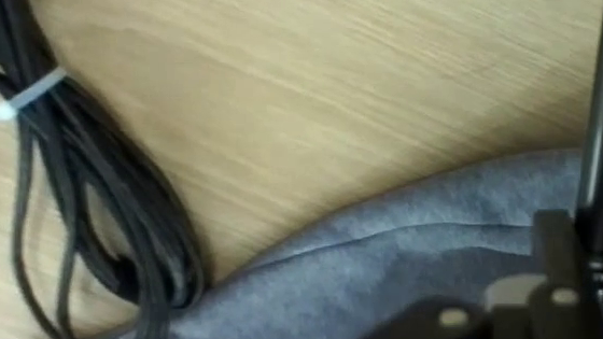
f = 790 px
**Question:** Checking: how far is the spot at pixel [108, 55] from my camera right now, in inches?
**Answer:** 15.8 in

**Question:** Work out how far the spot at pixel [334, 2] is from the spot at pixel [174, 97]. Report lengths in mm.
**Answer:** 94 mm

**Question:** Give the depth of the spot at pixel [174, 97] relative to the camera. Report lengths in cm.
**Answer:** 40.1 cm

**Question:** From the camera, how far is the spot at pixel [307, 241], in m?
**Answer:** 0.398 m

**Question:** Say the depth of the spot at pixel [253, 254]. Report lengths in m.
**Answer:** 0.424 m

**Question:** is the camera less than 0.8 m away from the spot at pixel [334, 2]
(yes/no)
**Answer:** yes

